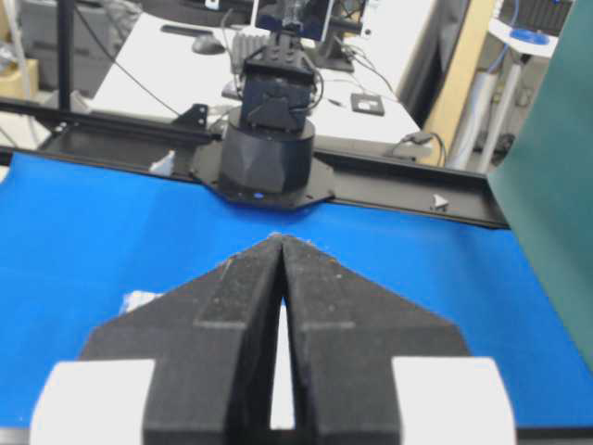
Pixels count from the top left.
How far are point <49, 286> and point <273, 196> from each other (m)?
Approx. 0.299 meters

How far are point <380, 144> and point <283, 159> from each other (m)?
Approx. 0.376 meters

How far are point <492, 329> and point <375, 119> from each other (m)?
Approx. 0.632 meters

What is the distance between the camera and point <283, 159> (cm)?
Approx. 74.9 centimeters

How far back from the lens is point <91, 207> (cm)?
Approx. 72.9 centimeters

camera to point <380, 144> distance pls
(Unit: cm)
Approx. 107.9 centimeters

